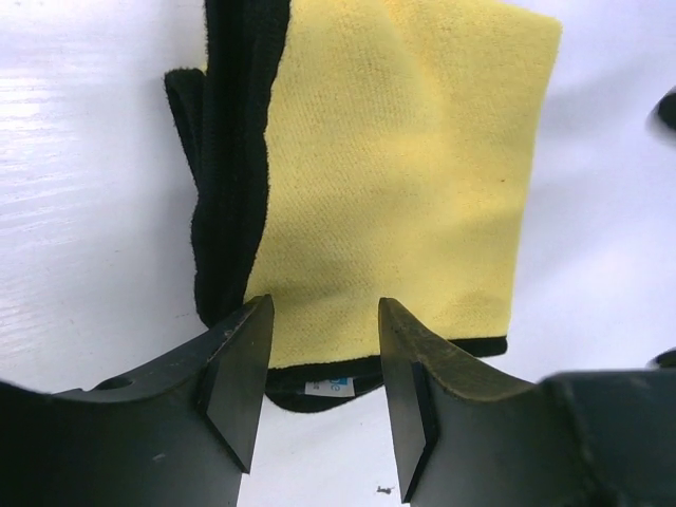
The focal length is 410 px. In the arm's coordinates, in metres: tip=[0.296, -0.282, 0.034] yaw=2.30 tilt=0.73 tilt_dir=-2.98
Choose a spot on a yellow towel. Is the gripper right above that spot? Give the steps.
Yellow towel: pixel (405, 106)
Spot straight below the gripper: (317, 297)
Gap right in the image ≈ 0.034 m
Gap up in the image ≈ 0.069 m
Image right, in the arm's axes = (cos(yaw), sin(yaw)) = (cos(2.30), sin(2.30)) = (-0.666, 0.746)
Image up, in the arm's axes = (-sin(yaw), cos(yaw)) = (-0.746, -0.666)
Move = gap right · image right + gap up · image up = 0.034 · (-0.666, 0.746) + 0.069 · (-0.746, -0.666) = (-0.074, -0.021) m
New position = tip + move = (0.296, -0.282) + (-0.074, -0.021) = (0.222, -0.303) m
Length of the move = √((-0.074)² + (-0.021)²) = 0.077 m
Lined up (within 0.02 m)? 0.077 ≥ 0.02, so no
